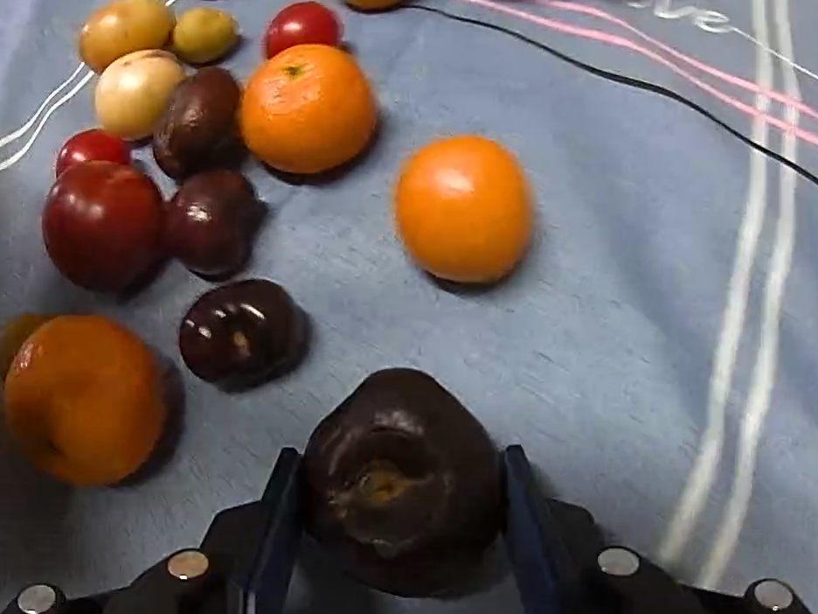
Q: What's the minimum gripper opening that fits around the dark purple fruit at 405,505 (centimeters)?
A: Approx. 4.5 centimeters
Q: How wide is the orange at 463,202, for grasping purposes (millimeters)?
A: Approx. 35 millimeters
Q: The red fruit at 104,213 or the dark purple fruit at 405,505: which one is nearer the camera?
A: The dark purple fruit
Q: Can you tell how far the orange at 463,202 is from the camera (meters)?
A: Approx. 0.127 meters
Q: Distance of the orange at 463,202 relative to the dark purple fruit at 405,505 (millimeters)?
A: Approx. 72 millimeters
